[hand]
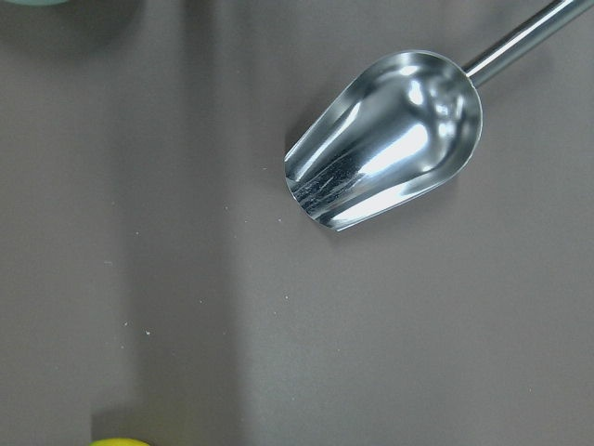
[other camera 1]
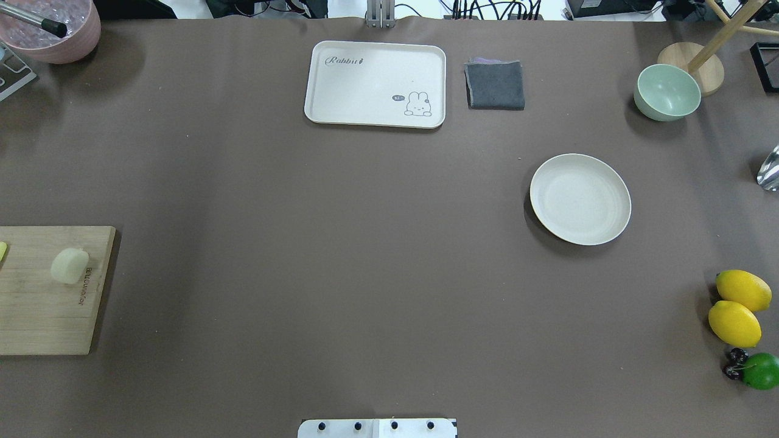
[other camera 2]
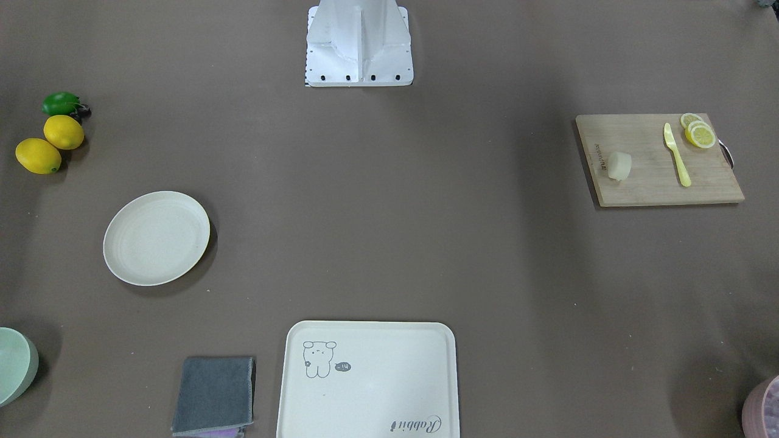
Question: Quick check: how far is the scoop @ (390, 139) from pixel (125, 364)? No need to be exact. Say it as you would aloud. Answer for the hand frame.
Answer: eleven inches

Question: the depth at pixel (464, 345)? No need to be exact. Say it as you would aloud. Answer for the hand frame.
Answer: fourteen inches

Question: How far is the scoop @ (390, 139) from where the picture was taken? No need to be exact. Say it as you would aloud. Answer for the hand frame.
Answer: twelve inches

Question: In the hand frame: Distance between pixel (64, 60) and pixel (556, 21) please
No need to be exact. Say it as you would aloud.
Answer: fourteen inches

